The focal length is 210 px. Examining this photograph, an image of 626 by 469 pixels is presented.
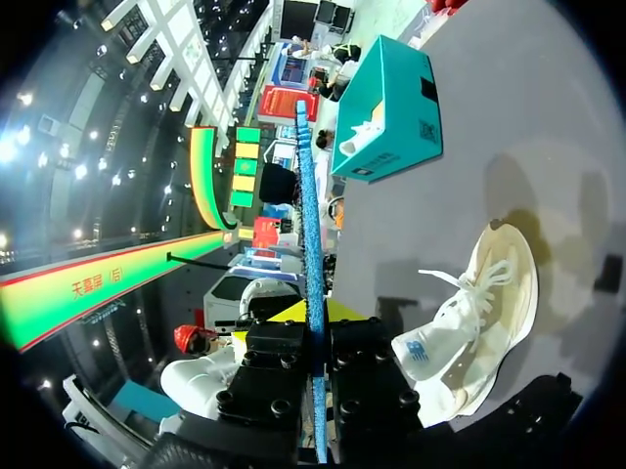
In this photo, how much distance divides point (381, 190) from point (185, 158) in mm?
7624

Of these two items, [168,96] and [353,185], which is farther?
[168,96]

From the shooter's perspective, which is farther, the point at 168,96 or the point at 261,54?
the point at 261,54

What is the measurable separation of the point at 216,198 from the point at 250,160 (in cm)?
192.8

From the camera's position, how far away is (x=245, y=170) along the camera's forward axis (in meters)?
7.098

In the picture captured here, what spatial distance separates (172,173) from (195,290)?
4.183 m

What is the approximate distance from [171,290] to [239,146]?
580.4cm

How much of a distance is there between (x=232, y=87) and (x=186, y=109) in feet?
7.213

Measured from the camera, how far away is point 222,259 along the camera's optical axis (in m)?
7.315

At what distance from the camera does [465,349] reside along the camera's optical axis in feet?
0.460

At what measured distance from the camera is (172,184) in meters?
5.748

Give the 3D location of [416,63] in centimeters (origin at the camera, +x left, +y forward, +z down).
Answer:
(-23.3, 32.4, -37.5)

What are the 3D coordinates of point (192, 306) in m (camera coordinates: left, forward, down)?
(4.404, 6.083, 2.899)

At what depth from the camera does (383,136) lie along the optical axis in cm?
32.9

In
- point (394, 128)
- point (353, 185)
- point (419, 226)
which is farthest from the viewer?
point (353, 185)

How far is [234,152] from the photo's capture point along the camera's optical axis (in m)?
6.973

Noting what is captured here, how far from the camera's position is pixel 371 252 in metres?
0.620

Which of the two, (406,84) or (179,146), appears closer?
(406,84)

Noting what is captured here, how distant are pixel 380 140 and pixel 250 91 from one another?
883.2 cm

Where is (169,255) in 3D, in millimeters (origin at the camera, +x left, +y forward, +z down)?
(4814, 5597, 995)

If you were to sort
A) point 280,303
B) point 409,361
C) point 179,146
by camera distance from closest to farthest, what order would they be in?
point 409,361, point 280,303, point 179,146

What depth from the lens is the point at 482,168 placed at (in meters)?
0.237

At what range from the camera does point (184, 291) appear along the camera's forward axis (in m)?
6.119
